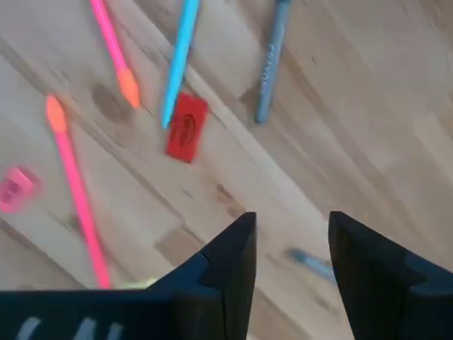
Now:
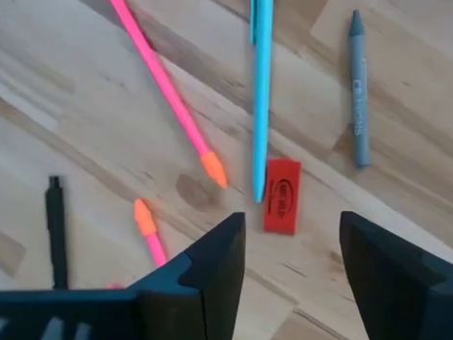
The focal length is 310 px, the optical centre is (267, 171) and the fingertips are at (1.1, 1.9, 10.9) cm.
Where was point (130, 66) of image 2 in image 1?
out of view
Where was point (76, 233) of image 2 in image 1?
out of view
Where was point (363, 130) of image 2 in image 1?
[267, 90]
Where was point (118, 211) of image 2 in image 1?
[29, 101]
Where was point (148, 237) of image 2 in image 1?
[59, 135]
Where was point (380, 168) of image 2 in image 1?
[274, 127]
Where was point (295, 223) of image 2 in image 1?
[193, 154]
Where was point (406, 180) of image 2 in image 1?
[293, 143]
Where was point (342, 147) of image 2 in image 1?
[247, 100]
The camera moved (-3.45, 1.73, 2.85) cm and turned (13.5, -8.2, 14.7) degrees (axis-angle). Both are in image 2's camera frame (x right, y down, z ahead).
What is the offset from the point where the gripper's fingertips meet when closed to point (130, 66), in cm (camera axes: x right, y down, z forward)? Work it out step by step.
In image 1: out of view, so can't triangulate
Depth by eye ~ 20.2 cm
Right of the camera = (x - centre x) * depth / focal length = (130 - 267) * 20.2 / 310 = -8.9 cm
Down from the camera = (y - centre y) * depth / focal length = (66 - 171) * 20.2 / 310 = -6.8 cm
From the fingertips = (right, down, depth) - fingertips = (-8.9, -6.8, 20.2) - (1.1, 1.9, 10.9) = (-10.0, -8.7, 9.3) cm
Between the fingers? no
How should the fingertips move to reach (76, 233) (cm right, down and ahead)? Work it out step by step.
In image 1: out of view, so can't triangulate
Depth by eye ~ 22.9 cm
Right of the camera ~ -14.2 cm
Down from the camera ~ 4.7 cm
From the fingertips = (right, down, depth) - fingertips = (-14.2, 4.7, 22.9) - (1.1, 1.9, 10.9) = (-15.3, 2.8, 12.0) cm
Between the fingers? no
